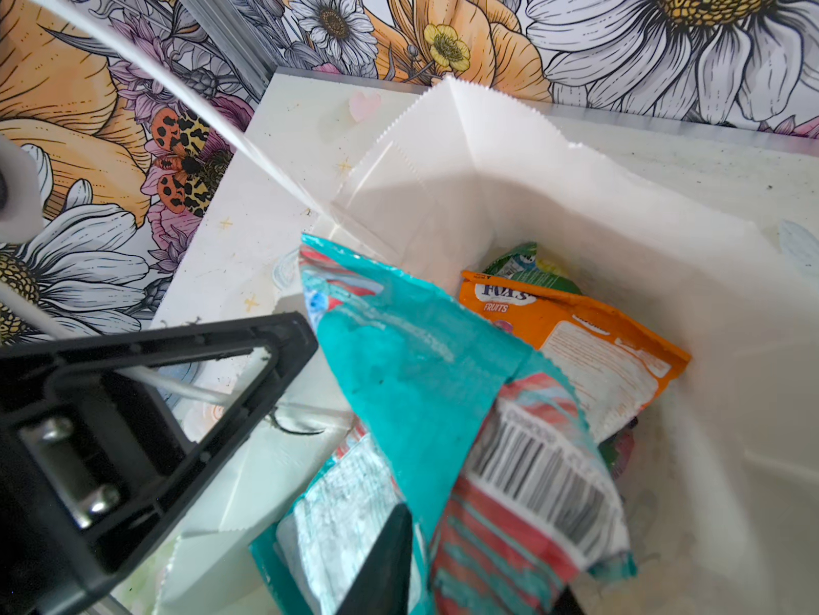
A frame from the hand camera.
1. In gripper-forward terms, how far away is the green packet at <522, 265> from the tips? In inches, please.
6.7 inches
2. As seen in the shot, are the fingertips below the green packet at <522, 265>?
yes
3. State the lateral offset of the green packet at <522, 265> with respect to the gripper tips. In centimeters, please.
right: 4.4 centimeters
